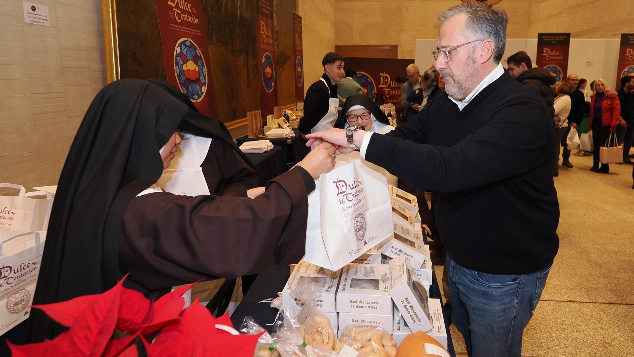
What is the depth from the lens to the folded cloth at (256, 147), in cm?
484.4
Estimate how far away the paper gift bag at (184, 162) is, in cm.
197.7
